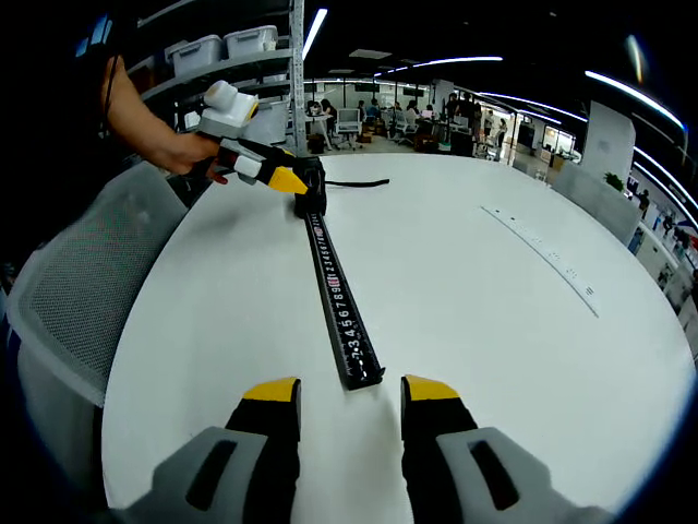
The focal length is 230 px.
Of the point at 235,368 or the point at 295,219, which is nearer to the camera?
the point at 235,368

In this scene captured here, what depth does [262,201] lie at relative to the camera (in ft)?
1.288

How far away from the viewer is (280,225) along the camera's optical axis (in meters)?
0.319

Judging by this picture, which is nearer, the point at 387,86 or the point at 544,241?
the point at 544,241

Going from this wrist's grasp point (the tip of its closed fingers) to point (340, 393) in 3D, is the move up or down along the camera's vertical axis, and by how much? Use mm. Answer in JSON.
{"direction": "down", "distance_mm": 23}

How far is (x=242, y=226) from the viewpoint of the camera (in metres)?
0.322

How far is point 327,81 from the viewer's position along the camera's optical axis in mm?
4597

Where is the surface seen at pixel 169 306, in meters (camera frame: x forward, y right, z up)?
(0.194, -0.203, -0.041)

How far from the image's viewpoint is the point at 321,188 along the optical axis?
0.314 m

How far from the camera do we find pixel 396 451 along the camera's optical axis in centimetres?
10.9

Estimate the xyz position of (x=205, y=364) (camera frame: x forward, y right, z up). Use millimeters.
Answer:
(151, -121, -78)

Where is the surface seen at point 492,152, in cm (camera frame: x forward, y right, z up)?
(434.4, 340.6, 285.8)

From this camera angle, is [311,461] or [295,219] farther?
[295,219]

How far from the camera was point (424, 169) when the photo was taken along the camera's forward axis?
0.554m

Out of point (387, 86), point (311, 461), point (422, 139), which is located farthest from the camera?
point (387, 86)

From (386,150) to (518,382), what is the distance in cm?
459.7

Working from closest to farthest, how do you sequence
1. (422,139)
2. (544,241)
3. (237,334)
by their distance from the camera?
(237,334), (544,241), (422,139)

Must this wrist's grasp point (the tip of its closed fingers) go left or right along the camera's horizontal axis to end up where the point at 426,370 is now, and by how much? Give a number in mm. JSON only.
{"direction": "right", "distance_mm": 51}

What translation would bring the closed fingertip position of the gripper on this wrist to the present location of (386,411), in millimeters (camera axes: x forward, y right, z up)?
(6, 19, -32)

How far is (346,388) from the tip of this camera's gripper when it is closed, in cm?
3.0

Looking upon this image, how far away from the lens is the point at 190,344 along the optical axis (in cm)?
16.3

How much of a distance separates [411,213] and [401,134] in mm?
5264

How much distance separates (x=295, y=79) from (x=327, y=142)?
3.297 meters

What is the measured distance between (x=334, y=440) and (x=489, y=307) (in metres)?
0.182

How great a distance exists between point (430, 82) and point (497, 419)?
23.719 ft

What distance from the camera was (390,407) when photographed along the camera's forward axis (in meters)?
0.134

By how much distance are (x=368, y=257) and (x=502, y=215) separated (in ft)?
0.975
